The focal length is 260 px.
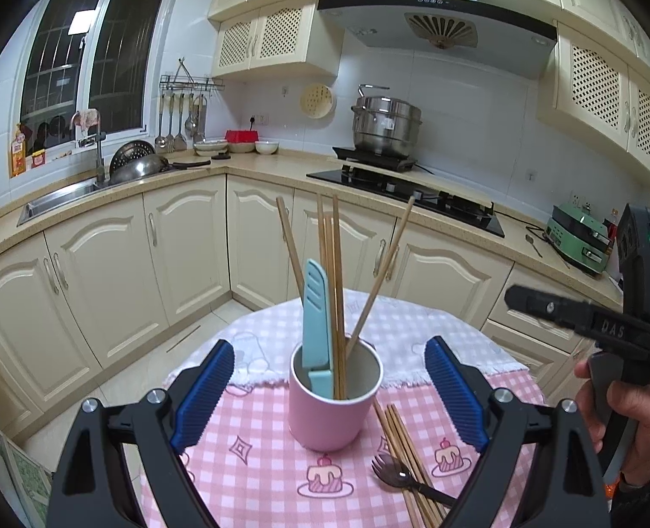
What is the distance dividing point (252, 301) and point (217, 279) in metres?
0.23

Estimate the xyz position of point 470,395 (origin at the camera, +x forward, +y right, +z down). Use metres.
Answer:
(0.068, 0.048, 0.043)

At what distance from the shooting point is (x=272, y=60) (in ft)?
3.43

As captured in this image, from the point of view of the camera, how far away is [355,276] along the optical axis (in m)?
0.98

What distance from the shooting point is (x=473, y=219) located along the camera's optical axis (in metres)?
0.83

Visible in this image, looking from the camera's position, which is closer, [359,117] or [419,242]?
[419,242]

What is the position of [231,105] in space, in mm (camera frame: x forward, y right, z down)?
(1533, -663, -1123)

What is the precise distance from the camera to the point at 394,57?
102.8cm

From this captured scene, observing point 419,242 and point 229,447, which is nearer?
point 229,447

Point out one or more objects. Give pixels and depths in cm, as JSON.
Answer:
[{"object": "pale blue sheathed knife", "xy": [316, 321], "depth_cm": 22.2}, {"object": "pink cup", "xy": [333, 406], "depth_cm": 17.9}, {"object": "table", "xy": [257, 475], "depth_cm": 19.2}]

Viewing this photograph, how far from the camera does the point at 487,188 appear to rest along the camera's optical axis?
107.7 cm

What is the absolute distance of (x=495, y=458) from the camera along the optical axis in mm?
42

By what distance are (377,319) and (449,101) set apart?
1.18 meters

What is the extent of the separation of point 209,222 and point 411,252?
908 mm

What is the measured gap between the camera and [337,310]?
0.771 feet

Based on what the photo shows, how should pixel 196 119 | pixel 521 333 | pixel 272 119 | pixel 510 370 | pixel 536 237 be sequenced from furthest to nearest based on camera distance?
pixel 272 119, pixel 196 119, pixel 536 237, pixel 521 333, pixel 510 370

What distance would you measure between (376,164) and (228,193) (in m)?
0.70

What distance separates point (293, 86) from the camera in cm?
137.0
